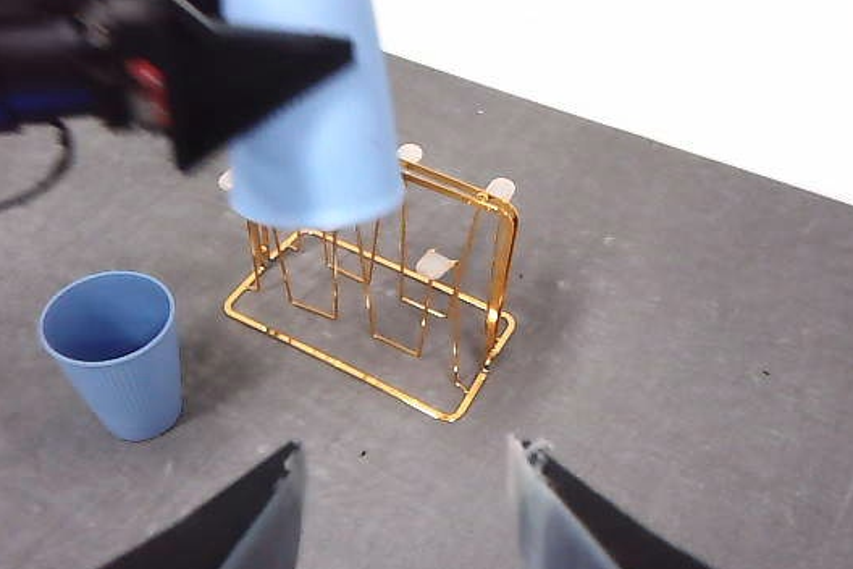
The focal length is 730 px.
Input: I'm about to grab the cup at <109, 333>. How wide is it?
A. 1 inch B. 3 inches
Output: B
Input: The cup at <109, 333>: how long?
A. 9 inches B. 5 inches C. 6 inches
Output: B
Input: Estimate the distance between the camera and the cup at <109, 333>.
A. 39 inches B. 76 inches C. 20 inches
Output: C
